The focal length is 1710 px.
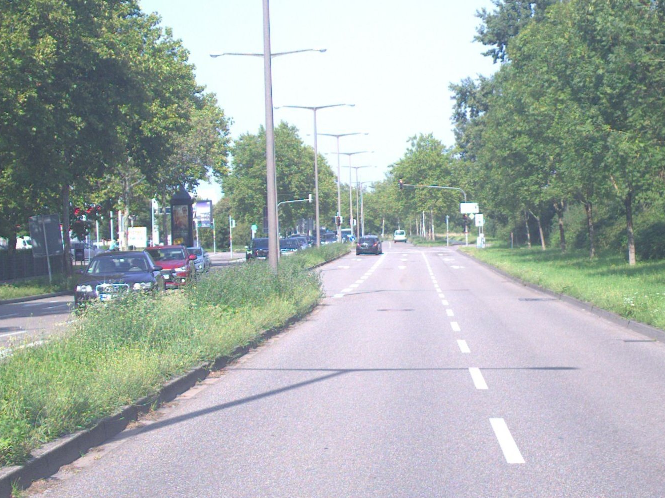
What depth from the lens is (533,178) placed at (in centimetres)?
7909

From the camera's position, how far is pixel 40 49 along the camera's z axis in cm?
5610

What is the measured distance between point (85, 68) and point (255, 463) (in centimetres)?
4968

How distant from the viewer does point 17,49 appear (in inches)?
2172

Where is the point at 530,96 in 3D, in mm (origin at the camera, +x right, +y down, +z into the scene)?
(7689, -5878, 66258)

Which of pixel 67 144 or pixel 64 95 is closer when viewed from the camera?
pixel 64 95

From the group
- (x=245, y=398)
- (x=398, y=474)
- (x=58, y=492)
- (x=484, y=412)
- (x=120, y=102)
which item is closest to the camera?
(x=58, y=492)

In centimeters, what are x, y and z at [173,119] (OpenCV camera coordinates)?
(-690, -557, 7434)

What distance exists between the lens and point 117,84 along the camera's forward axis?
202ft

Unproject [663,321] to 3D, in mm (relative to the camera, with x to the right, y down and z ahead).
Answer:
(5471, 1189, 28163)

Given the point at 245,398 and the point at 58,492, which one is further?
the point at 245,398

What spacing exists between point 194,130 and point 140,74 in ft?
45.9

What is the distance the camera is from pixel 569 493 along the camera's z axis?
10461 mm

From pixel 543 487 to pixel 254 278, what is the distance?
65.9ft

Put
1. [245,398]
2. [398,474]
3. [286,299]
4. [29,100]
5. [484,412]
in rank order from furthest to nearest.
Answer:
[29,100] > [286,299] > [245,398] > [484,412] > [398,474]

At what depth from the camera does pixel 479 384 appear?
18.3m

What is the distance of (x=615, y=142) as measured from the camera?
159ft

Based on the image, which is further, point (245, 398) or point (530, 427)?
point (245, 398)

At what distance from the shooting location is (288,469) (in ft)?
37.7

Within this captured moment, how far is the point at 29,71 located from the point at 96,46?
3.70 metres

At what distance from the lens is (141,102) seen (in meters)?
62.8

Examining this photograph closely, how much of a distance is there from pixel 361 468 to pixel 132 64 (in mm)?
50725

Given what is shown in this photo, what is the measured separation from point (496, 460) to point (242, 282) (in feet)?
55.6
